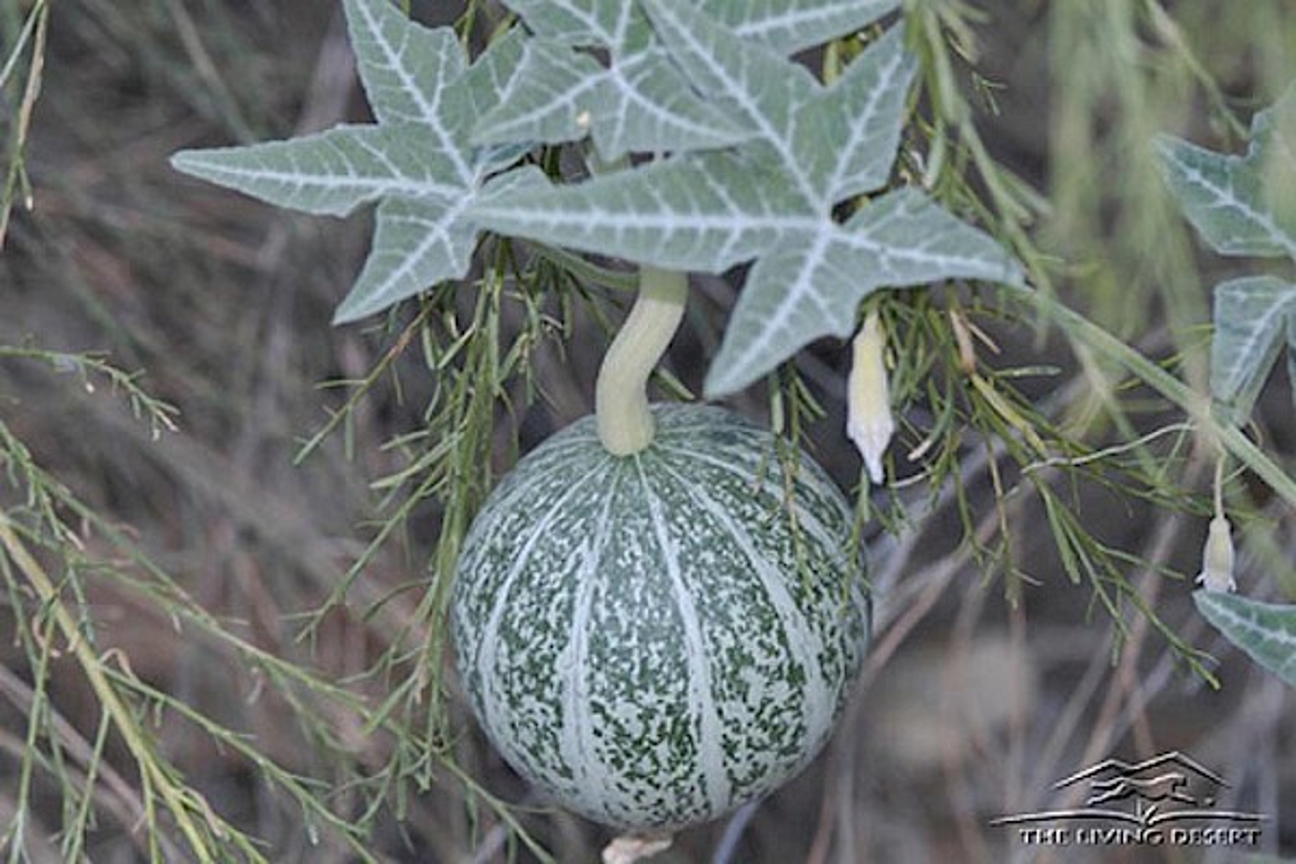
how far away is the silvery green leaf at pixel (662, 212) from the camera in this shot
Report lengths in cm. 56.9 centimetres
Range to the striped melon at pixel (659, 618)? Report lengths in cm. 64.6 centimetres
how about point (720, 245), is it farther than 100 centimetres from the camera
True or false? false
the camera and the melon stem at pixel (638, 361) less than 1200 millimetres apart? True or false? true
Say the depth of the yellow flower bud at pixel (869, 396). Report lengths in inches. 23.2 inches
